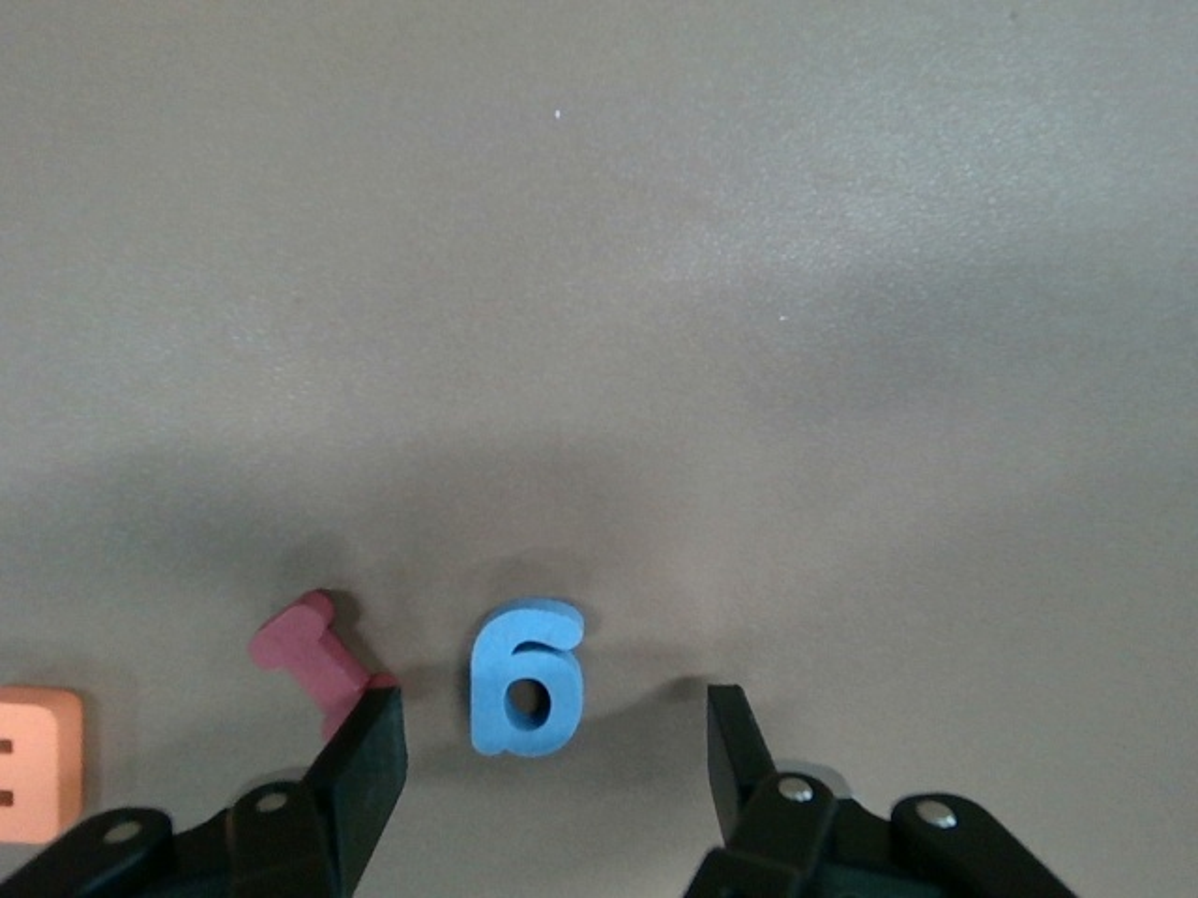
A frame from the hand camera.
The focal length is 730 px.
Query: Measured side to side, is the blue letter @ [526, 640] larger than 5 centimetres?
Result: no
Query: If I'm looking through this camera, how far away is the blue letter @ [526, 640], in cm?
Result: about 15.1 centimetres
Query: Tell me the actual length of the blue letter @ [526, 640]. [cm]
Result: about 3.4 centimetres
